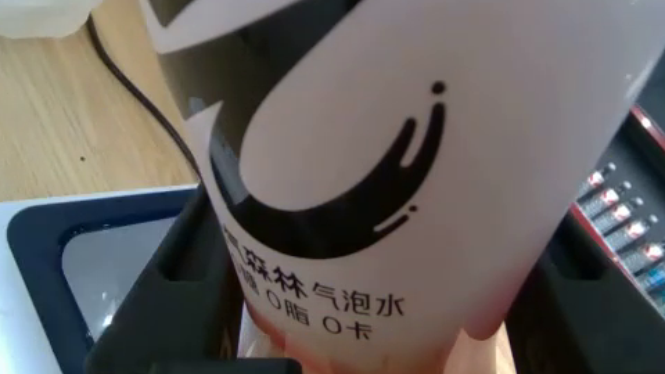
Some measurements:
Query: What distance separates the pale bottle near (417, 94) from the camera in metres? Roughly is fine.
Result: ~0.05 m
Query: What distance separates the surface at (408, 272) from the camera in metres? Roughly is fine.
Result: ~0.07 m
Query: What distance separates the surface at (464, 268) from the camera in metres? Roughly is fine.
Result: ~0.07 m
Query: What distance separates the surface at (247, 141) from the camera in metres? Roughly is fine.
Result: ~0.06 m
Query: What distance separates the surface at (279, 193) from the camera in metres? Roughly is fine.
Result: ~0.06 m
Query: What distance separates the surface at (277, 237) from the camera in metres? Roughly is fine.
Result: ~0.07 m
